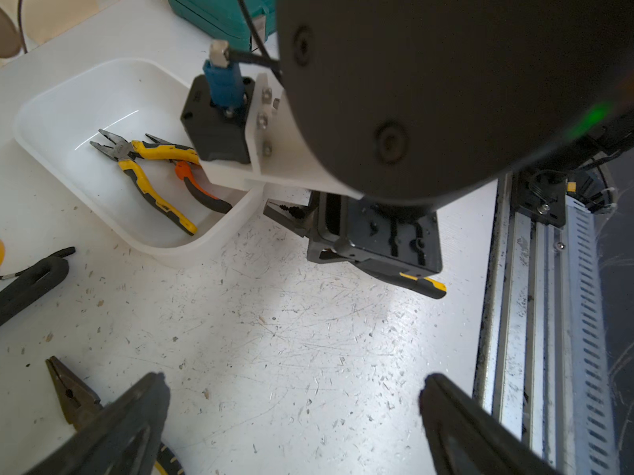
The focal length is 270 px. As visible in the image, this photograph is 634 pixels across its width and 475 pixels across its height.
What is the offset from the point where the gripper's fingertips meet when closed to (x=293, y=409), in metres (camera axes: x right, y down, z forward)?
(-0.015, 0.095, 0.142)

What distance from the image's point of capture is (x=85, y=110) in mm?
298

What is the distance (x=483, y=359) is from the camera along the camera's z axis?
0.972 ft

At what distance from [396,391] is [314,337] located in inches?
3.58

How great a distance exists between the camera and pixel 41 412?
0.652 feet

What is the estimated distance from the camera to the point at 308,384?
24.9cm

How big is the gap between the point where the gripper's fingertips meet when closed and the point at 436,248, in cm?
11.5

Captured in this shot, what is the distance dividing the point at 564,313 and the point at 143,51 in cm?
67.1

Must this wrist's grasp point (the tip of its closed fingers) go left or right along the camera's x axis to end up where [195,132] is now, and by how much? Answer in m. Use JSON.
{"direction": "left", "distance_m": 0.054}

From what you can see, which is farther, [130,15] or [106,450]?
[130,15]

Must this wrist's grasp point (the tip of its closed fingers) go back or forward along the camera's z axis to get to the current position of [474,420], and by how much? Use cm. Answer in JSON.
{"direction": "back", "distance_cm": 2.1}

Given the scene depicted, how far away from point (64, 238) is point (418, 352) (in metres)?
0.38

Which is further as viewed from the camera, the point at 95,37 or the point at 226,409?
the point at 95,37

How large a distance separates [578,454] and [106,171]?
1.839 feet

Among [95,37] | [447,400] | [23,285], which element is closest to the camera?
[447,400]

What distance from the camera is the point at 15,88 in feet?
1.06

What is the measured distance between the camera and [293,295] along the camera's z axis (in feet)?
0.92

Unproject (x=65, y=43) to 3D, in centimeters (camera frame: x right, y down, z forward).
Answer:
(-39.2, -28.3, 37.8)

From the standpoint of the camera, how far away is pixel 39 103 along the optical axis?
255mm

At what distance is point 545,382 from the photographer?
11.53 inches

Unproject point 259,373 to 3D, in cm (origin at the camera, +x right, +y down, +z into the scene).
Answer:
(-5.4, 11.8, 24.4)

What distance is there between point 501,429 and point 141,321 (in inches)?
10.80

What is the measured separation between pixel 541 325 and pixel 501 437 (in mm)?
327

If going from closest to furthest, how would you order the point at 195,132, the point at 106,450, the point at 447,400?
1. the point at 106,450
2. the point at 447,400
3. the point at 195,132

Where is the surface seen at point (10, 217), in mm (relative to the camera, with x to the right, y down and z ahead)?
(-326, -20, 255)

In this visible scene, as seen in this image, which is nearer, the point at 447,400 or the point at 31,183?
the point at 447,400

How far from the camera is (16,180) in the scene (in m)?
0.27
